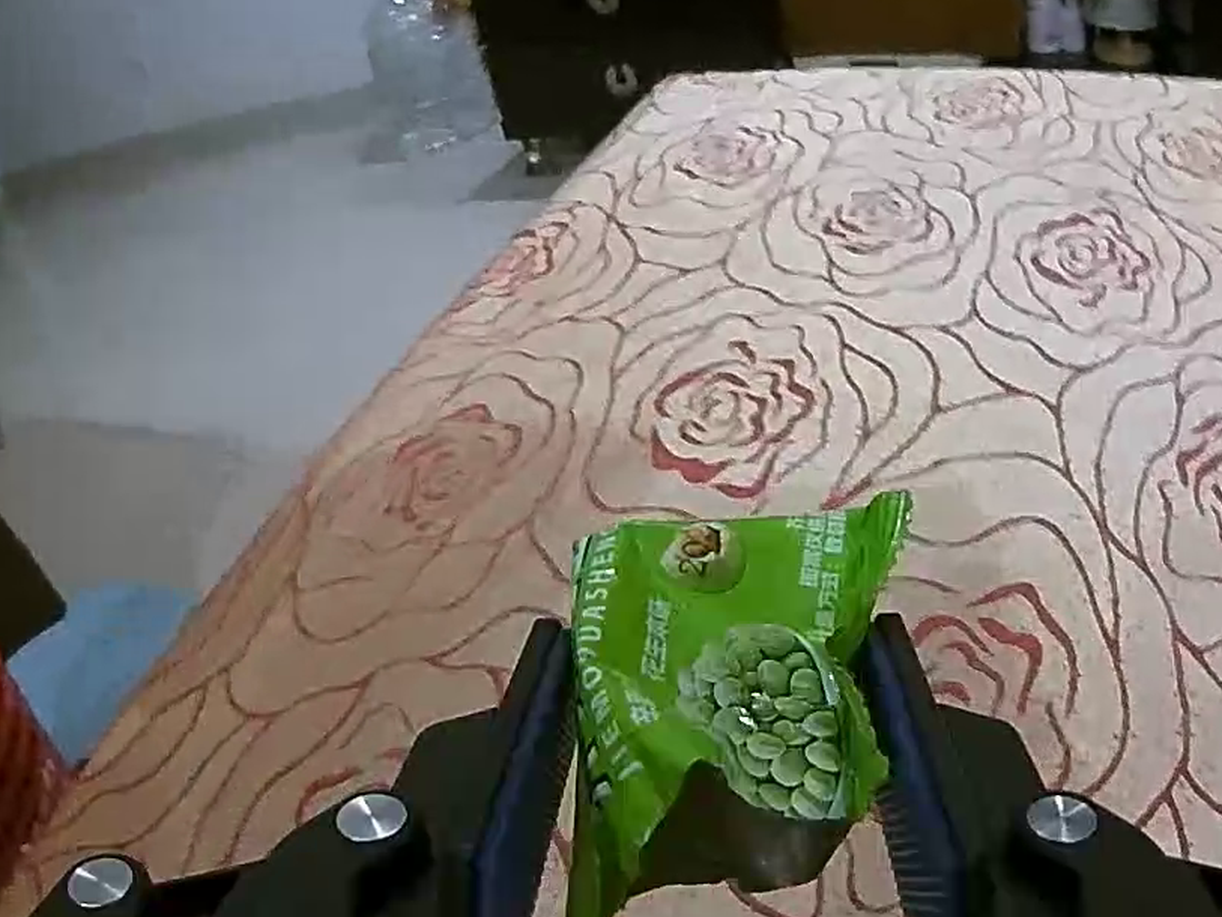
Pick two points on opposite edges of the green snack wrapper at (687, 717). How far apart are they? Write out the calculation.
True size ≈ 3.3 cm
Opposite edges: (577, 716), (869, 720)
Apparent size = √((869 − 577)² + (720 − 716)²) = 292 px
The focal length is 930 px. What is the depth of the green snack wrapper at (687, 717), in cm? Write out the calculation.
Distance = focal length × true size ÷ apparent size = 930 × 3.3 ÷ 292 = 10.5 cm
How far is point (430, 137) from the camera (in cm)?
183.6
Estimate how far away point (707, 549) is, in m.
0.124
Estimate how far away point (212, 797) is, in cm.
21.4
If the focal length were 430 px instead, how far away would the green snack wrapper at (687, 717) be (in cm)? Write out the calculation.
Distance = focal length × true size ÷ apparent size = 430 × 3.3 ÷ 292 = 4.9 cm
